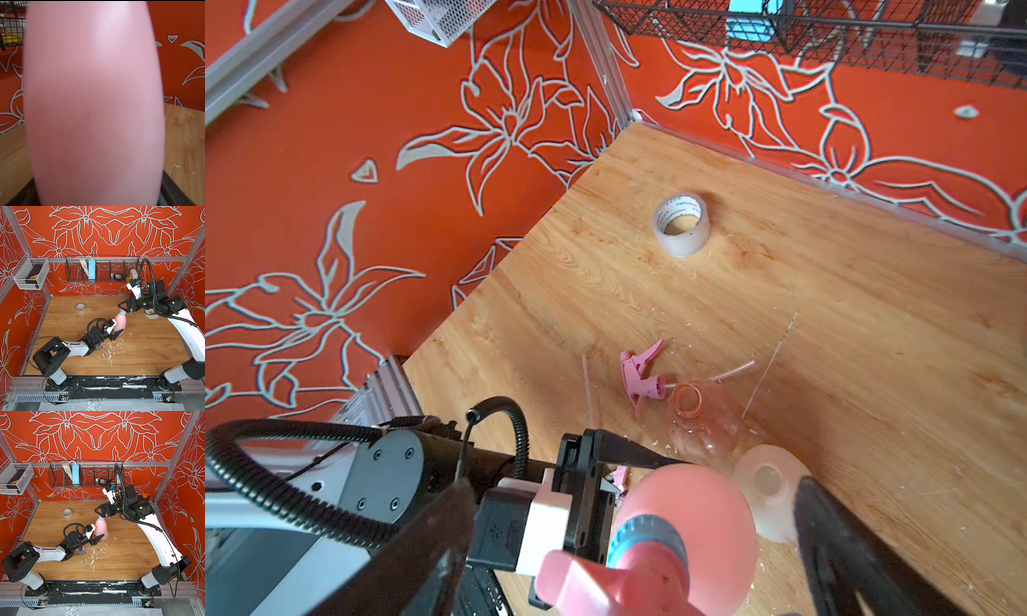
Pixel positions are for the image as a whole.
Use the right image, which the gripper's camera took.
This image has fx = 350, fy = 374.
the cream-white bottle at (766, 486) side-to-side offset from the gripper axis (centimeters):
right: 10.5
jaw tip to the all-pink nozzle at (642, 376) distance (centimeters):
41.1
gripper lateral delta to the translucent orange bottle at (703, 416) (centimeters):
right: 6.7
